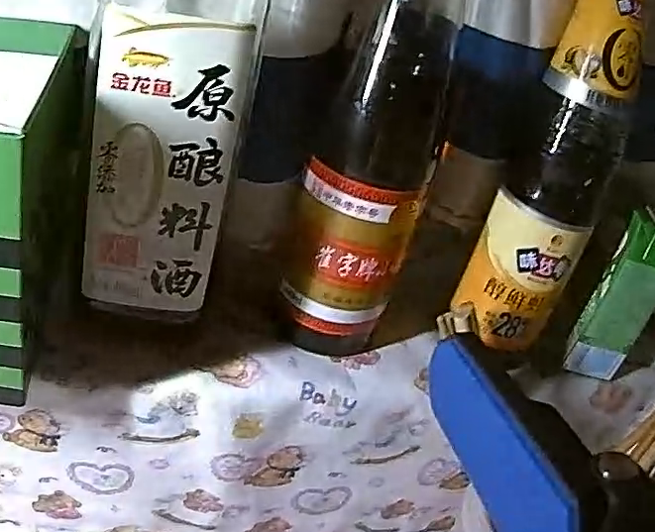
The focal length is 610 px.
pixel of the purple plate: can't see any purple plate
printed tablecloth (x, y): (x=83, y=451)
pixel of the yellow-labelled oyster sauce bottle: (x=559, y=173)
